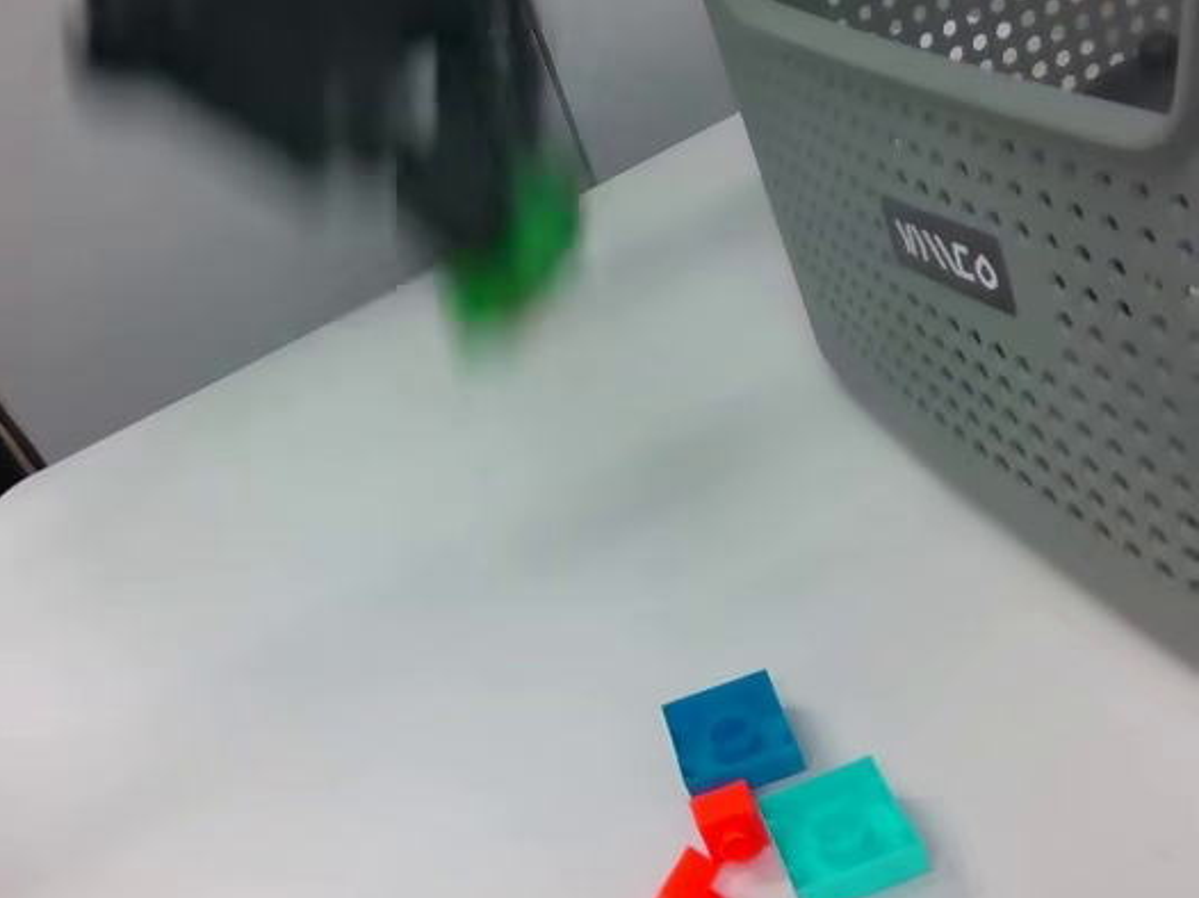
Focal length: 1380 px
[request] Going from the teal block near 846,842 to the blue block near 730,728, what are the camera-frame left/right, up/down and forward/back distances?
[reply] 0.8 in to the left, 0.7 in up, 1.7 in forward
[request] Fingers open to 2 in. Is the teal block near 846,842 narrow enough for them?
[reply] yep
[request] is the blue block near 730,728 narrow enough for a gripper opening of 0.5 in?
[reply] nope
